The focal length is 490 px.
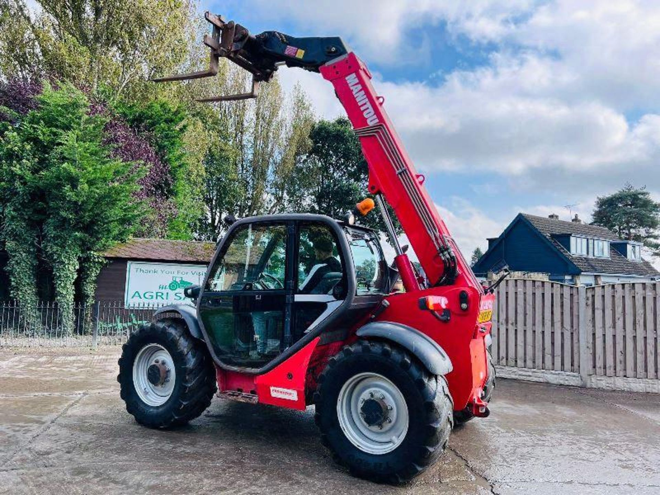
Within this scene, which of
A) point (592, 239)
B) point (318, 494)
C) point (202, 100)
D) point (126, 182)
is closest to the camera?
point (318, 494)

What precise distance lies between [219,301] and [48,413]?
2470mm

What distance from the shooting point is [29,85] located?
15070mm

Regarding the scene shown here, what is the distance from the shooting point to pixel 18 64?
56.2 ft

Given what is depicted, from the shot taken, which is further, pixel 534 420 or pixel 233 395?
pixel 534 420

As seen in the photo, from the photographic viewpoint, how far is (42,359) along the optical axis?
30.7 ft

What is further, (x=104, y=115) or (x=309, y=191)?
(x=309, y=191)

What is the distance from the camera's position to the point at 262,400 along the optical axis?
4.29 metres

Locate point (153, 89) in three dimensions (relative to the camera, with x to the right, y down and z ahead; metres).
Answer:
(-6.80, -6.11, 19.02)

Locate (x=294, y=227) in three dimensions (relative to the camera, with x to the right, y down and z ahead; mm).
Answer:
(-324, -182, 4523)

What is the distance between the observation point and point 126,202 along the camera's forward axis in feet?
43.3

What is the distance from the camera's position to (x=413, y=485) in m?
3.57

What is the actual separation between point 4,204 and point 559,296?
42.3 ft

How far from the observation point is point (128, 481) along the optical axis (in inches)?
138

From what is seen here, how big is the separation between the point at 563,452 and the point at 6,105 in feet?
54.9

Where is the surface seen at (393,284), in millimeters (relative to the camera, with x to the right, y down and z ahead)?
(629, 366, 4883)

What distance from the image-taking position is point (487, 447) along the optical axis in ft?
15.0

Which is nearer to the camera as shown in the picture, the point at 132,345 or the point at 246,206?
the point at 132,345

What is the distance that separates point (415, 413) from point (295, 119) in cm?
2529

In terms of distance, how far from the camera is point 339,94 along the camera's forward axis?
15.4ft

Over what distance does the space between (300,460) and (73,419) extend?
2.62m

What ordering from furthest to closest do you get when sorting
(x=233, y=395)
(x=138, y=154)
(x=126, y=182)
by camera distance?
(x=138, y=154), (x=126, y=182), (x=233, y=395)

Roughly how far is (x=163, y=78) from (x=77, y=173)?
8068mm
